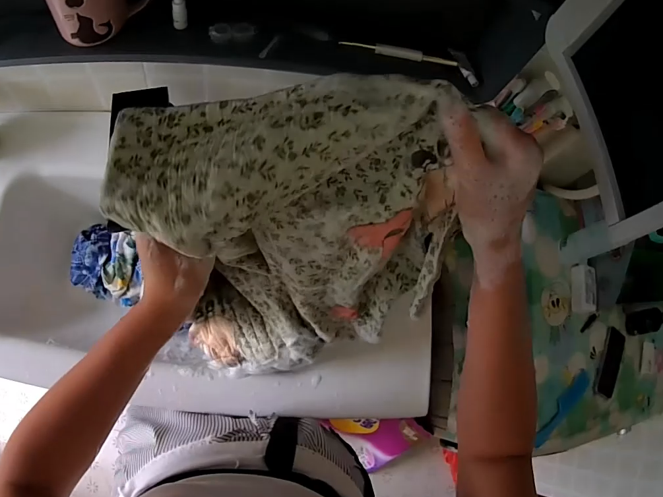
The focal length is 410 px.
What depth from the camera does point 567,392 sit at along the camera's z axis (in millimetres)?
714

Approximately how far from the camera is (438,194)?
0.292 metres

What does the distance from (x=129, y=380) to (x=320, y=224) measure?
0.203 meters

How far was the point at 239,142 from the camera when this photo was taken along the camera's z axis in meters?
0.223

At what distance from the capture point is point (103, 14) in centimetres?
31.3

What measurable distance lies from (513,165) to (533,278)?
604mm

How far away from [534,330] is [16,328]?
0.942 m

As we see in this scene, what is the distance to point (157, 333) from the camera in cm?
29.3

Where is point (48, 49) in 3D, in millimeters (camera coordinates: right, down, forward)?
(-313, -229, 335)

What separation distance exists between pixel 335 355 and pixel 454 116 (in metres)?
0.442

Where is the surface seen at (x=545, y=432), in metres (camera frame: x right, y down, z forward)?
(0.450, 0.369, 0.683)

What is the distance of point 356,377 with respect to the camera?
0.597m

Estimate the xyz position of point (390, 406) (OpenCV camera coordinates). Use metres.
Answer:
(0.098, 0.246, 0.597)

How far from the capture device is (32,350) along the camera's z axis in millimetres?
501

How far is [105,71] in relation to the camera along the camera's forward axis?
1.616 feet

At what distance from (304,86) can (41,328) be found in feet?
1.926

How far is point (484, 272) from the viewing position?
0.960 ft
